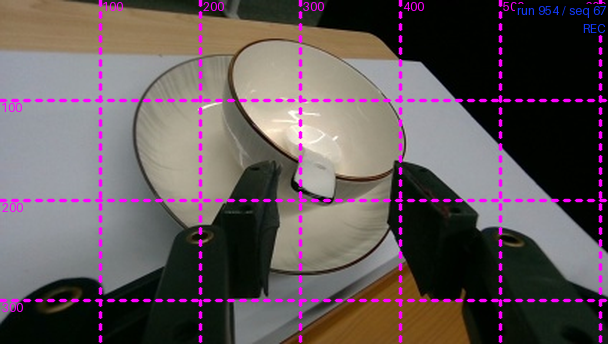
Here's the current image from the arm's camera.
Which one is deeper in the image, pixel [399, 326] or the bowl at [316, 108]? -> The more distant is the bowl at [316, 108].
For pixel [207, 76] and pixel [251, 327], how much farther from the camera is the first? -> Something like 7.1 cm.
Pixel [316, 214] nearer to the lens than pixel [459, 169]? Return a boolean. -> True
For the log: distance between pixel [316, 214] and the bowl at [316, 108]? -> Around 8.6 cm.
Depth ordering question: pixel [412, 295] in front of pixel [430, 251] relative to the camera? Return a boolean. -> False
